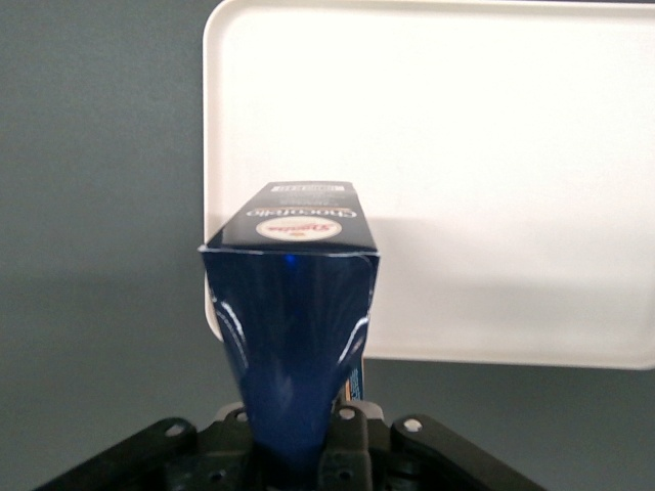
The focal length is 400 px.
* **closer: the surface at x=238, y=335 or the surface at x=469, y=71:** the surface at x=238, y=335
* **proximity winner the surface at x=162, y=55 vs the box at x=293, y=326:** the box at x=293, y=326
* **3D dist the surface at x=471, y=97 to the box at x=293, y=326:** 237 millimetres
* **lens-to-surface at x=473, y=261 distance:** 282 millimetres
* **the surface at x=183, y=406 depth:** 302 millimetres
